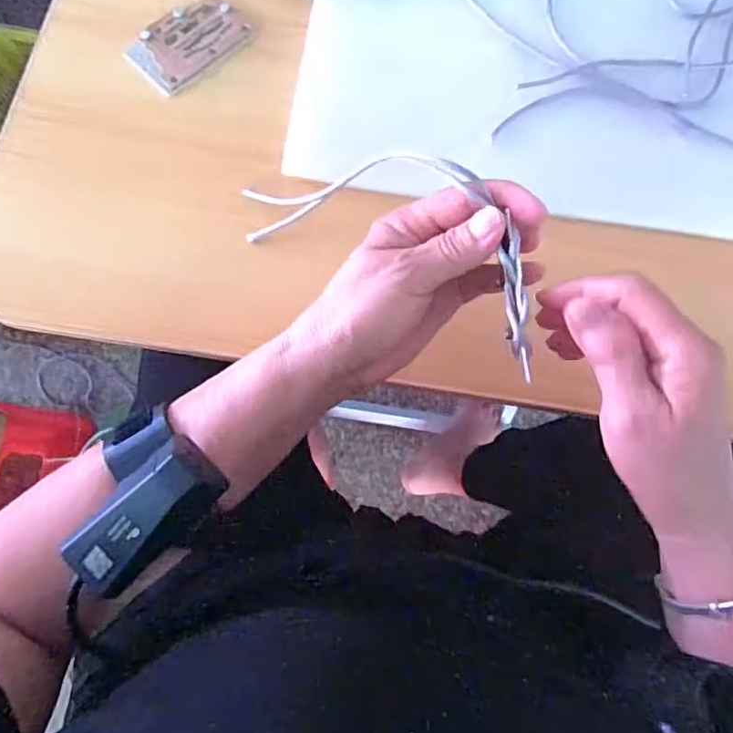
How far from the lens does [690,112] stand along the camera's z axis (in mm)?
387

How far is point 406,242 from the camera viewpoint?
274mm

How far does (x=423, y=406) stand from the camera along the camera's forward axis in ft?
3.588

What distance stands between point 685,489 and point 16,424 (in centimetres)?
82.4

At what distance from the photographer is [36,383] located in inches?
40.82

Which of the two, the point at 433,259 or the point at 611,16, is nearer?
the point at 433,259

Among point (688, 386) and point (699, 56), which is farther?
point (699, 56)

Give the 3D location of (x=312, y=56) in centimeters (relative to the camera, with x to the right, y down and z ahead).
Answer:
(-3.8, -21.9, 38.2)

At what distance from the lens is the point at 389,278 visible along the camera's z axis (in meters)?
0.265

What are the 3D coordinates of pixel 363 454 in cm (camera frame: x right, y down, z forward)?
(-0.6, 15.9, 104.2)

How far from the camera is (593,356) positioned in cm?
25.6

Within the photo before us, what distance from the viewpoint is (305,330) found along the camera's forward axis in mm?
279

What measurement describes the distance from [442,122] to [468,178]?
151 mm

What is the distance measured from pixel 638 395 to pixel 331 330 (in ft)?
0.462

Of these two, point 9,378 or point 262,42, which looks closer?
point 262,42

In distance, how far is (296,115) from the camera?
373mm

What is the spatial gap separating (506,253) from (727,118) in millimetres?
253

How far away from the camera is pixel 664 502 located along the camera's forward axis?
0.834 ft

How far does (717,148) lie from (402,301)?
0.288 meters

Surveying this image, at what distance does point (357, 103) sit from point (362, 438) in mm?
732

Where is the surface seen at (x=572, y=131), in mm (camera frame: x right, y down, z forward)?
(144, -165, 386)

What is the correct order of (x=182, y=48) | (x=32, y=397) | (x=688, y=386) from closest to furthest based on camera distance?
(x=688, y=386), (x=182, y=48), (x=32, y=397)

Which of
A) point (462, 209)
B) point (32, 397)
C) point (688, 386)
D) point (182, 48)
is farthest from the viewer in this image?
point (32, 397)
